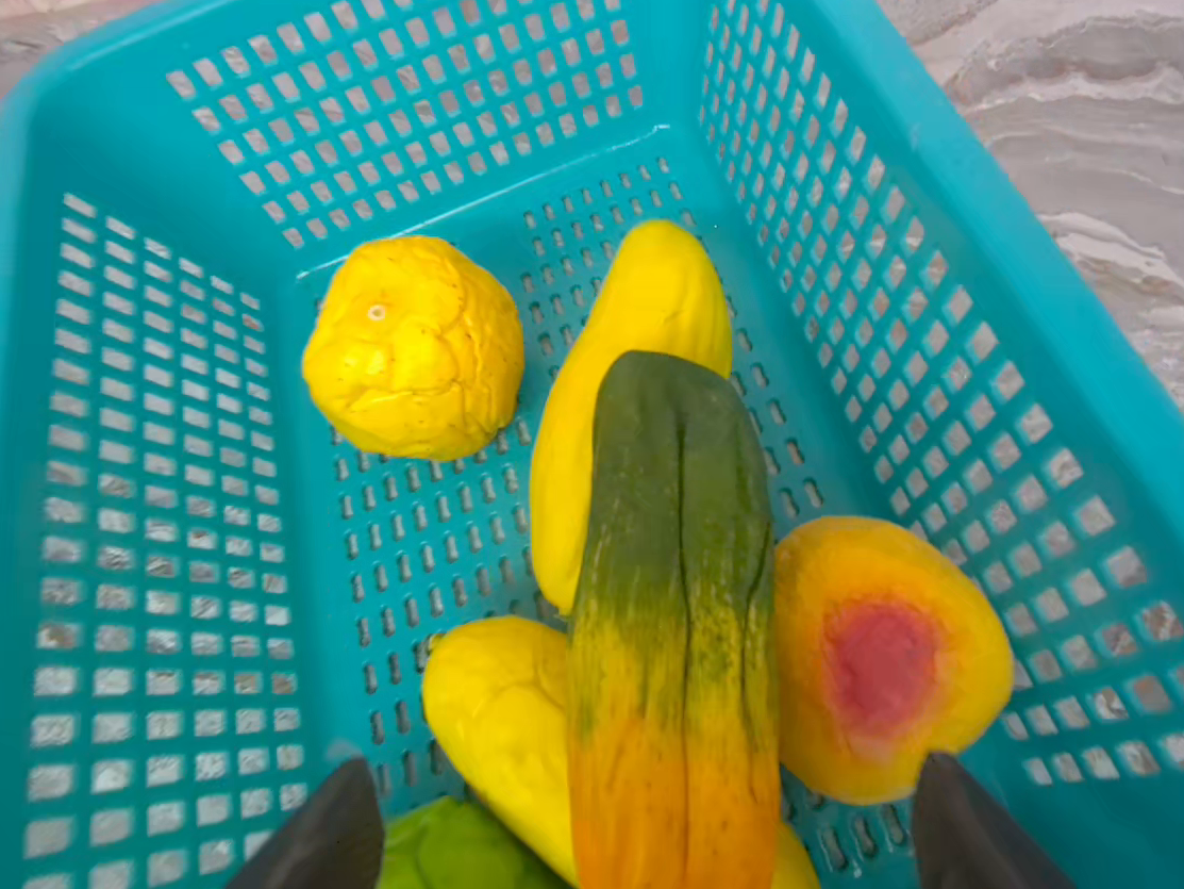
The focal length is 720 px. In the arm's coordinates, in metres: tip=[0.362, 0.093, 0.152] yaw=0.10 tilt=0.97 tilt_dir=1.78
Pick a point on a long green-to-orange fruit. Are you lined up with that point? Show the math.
Long green-to-orange fruit: pixel (669, 649)
Spot straight below the gripper: (688, 807)
Error right in the picture: about -0.002 m
Error up in the picture: about 0.028 m
Picture right, in the arm's axes = (cos(yaw), sin(yaw)) = (cos(0.10), sin(0.10)) = (0.995, 0.100)
Picture up, in the arm's axes = (-sin(yaw), cos(yaw)) = (-0.100, 0.995)
Move = error right * picture right + error up * picture up = -0.002 * (0.995, 0.100) + 0.028 * (-0.100, 0.995) = (-0.005, 0.028) m
Target = tip + move = (0.362, 0.093) + (-0.005, 0.028) = (0.357, 0.121) m
Length of the move = sqrt((-0.005)^2 + 0.028^2) = 0.028 m
Lined up (within 0.02 m)? 0.028 >= 0.02, so no
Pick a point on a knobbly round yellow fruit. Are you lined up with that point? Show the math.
Knobbly round yellow fruit: pixel (414, 344)
Spot straight below the gripper: (688, 807)
Error right in the picture: about -0.088 m
Error up in the picture: about 0.124 m
Picture right, in the arm's axes = (cos(yaw), sin(yaw)) = (cos(0.10), sin(0.10)) = (0.995, 0.100)
Picture up, in the arm's axes = (-sin(yaw), cos(yaw)) = (-0.100, 0.995)
Move = error right * picture right + error up * picture up = -0.088 * (0.995, 0.100) + 0.124 * (-0.100, 0.995) = (-0.100, 0.115) m
Target = tip + move = (0.362, 0.093) + (-0.100, 0.115) = (0.262, 0.208) m
Length of the move = sqrt((-0.100)^2 + 0.115^2) = 0.152 m
Lined up (within 0.02 m)? 0.152 >= 0.02, so no
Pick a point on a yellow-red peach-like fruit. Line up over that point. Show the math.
Yellow-red peach-like fruit: pixel (883, 649)
Spot straight below the gripper: (688, 807)
Error right in the picture: about 0.047 m
Error up in the picture: about 0.032 m
Picture right, in the arm's axes = (cos(yaw), sin(yaw)) = (cos(0.10), sin(0.10)) = (0.995, 0.100)
Picture up, in the arm's axes = (-sin(yaw), cos(yaw)) = (-0.100, 0.995)
Move = error right * picture right + error up * picture up = 0.047 * (0.995, 0.100) + 0.032 * (-0.100, 0.995) = (0.044, 0.037) m
Target = tip + move = (0.362, 0.093) + (0.044, 0.037) = (0.406, 0.130) m
Length of the move = sqrt(0.044^2 + 0.037^2) = 0.057 m
Lined up to begin with (within 0.02 m)? 0.057 >= 0.02, so no
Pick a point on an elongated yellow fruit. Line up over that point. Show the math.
Elongated yellow fruit: pixel (640, 309)
Spot straight below the gripper: (688, 807)
Error right in the picture: about -0.014 m
Error up in the picture: about 0.138 m
Picture right, in the arm's axes = (cos(yaw), sin(yaw)) = (cos(0.10), sin(0.10)) = (0.995, 0.100)
Picture up, in the arm's axes = (-sin(yaw), cos(yaw)) = (-0.100, 0.995)
Move = error right * picture right + error up * picture up = -0.014 * (0.995, 0.100) + 0.138 * (-0.100, 0.995) = (-0.028, 0.136) m
Target = tip + move = (0.362, 0.093) + (-0.028, 0.136) = (0.334, 0.229) m
Length of the move = sqrt((-0.028)^2 + 0.136^2) = 0.139 m
Lined up to begin with (within 0.02 m)? 0.139 >= 0.02, so no
